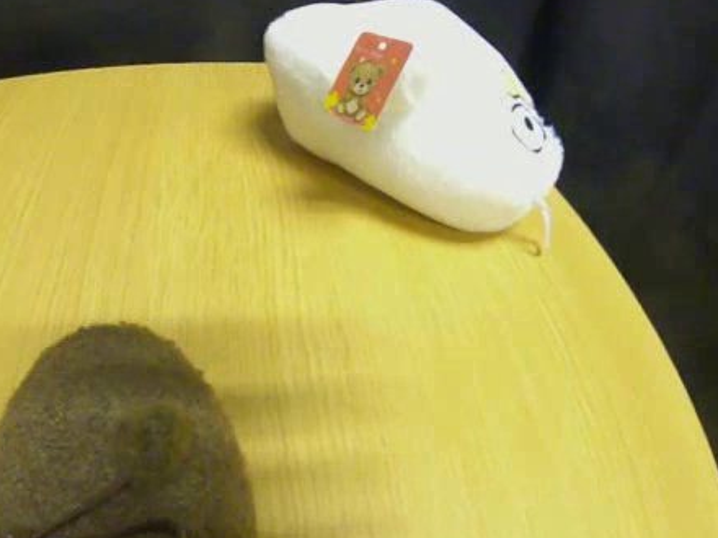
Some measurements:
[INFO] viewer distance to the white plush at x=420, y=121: 262 millimetres
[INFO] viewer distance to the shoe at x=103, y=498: 105 millimetres
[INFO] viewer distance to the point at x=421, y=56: 256 millimetres
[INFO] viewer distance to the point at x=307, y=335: 233 millimetres
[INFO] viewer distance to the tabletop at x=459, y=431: 205 millimetres
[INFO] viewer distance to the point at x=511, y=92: 283 millimetres
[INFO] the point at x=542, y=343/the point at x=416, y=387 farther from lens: The point at x=542, y=343
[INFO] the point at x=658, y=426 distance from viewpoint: 225 millimetres
